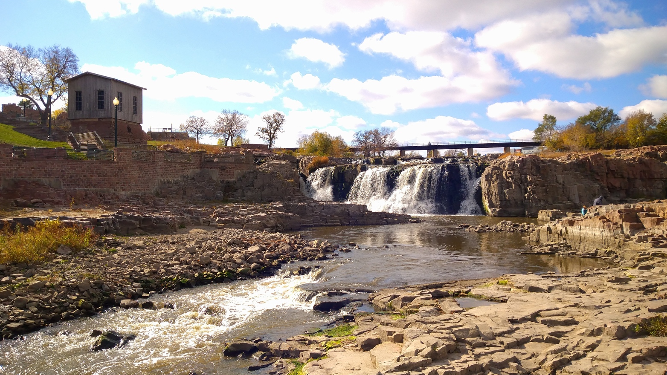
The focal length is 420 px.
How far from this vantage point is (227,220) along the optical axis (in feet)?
75.1

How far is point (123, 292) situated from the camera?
10.6 m

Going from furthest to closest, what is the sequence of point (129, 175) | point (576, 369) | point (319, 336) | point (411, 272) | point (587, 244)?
1. point (129, 175)
2. point (587, 244)
3. point (411, 272)
4. point (319, 336)
5. point (576, 369)

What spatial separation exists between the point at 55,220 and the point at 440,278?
12983 millimetres

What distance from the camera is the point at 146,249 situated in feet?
47.2

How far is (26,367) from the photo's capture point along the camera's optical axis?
715 cm

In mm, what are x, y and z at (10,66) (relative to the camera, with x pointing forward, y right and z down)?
(38336, -29653, -11119)

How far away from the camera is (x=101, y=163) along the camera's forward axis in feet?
78.4

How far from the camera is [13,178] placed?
67.2 feet

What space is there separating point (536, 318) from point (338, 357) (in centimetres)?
395

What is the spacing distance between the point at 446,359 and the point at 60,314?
8251mm

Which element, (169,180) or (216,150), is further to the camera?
(216,150)

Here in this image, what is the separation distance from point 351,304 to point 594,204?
17.5 metres

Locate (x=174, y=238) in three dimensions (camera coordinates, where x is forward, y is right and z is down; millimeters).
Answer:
(16750, -6393, 2065)

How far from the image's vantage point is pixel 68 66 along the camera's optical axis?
135 ft

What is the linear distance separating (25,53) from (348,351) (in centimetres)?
4667

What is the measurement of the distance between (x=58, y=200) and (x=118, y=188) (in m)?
4.52

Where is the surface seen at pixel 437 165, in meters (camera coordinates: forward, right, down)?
(36.94, 9.25, -1.98)

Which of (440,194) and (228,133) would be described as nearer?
(440,194)

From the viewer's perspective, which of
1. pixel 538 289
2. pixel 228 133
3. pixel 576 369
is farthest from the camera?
pixel 228 133

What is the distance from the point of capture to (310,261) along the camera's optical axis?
15583 mm

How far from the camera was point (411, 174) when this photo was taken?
36700 mm

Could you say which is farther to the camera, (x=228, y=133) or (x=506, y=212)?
(x=228, y=133)
